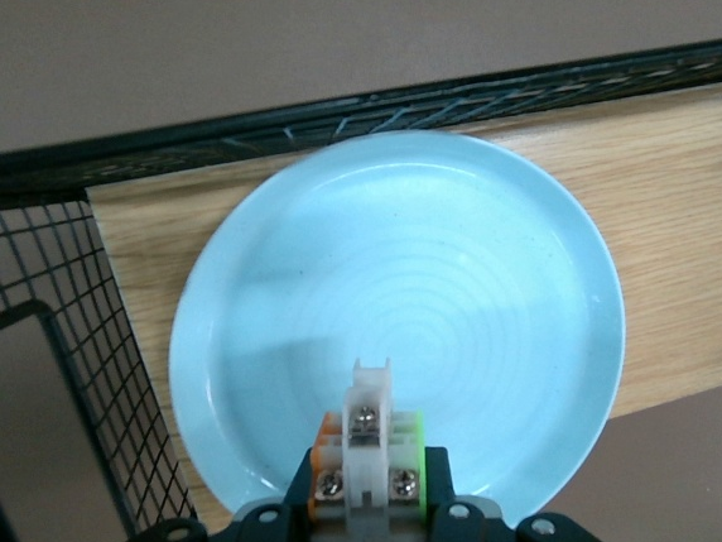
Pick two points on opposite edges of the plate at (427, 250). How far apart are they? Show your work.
Real size ~ 18.3 cm
Edge pixels: (177, 314), (624, 334)
Size in pixels = sqrt((624 - 177)**2 + (334 - 314)**2) = 447 px
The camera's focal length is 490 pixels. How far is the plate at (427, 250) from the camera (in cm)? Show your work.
Distance from the camera = focal length * real size / size in pixels = 490 * 18.3 / 447 = 20.1 cm
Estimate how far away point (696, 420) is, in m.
0.482
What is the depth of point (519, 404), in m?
0.230
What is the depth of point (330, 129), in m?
0.131
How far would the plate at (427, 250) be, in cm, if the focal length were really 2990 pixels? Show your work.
Distance from the camera = focal length * real size / size in pixels = 2990 * 18.3 / 447 = 122.4 cm
